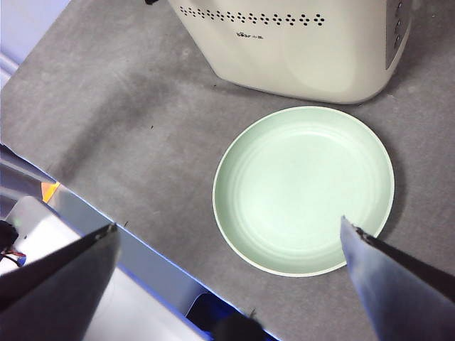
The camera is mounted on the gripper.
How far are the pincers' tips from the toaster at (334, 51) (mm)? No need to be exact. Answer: 243 millimetres
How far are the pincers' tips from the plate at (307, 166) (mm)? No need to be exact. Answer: 266 millimetres
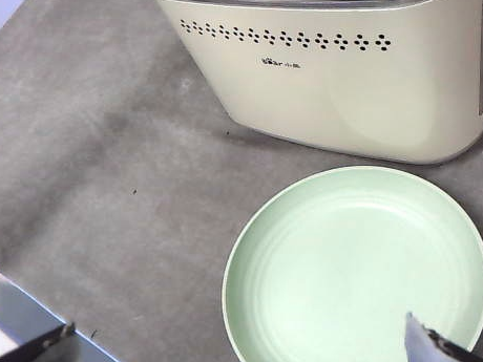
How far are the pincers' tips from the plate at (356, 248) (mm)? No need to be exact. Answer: 271 millimetres
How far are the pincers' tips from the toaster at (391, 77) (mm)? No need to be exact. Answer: 237 millimetres
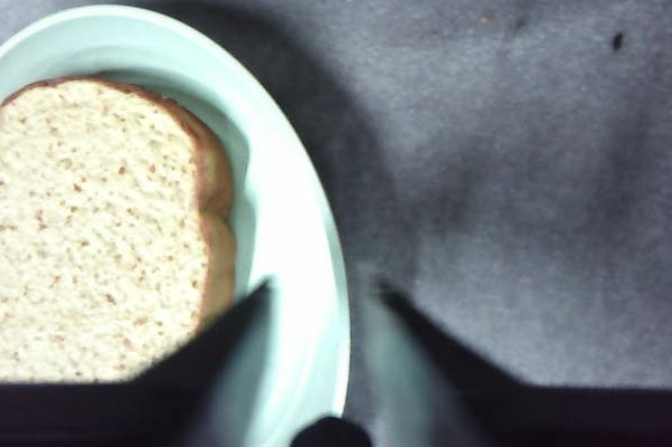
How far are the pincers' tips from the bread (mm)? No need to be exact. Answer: 92 millimetres
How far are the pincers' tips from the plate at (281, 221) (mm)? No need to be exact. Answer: 38 millimetres
